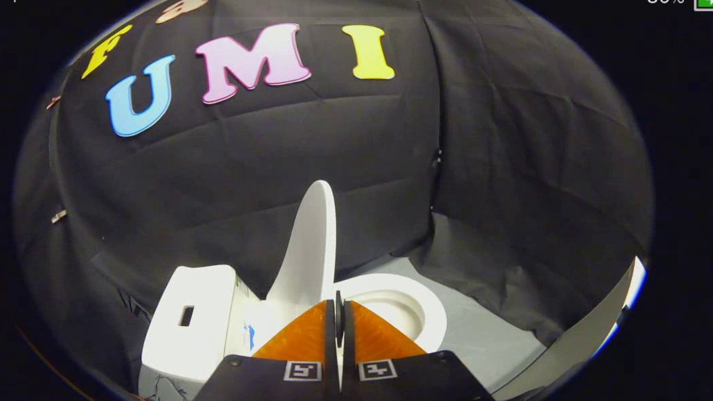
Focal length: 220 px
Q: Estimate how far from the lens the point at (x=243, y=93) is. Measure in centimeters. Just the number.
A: 57.1
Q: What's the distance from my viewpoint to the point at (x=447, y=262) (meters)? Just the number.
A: 1.125
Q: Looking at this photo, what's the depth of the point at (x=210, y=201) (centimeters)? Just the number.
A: 68.2
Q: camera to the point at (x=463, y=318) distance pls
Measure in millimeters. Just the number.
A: 897
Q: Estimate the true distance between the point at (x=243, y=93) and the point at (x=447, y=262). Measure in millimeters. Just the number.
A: 1332
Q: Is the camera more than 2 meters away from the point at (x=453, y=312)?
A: no
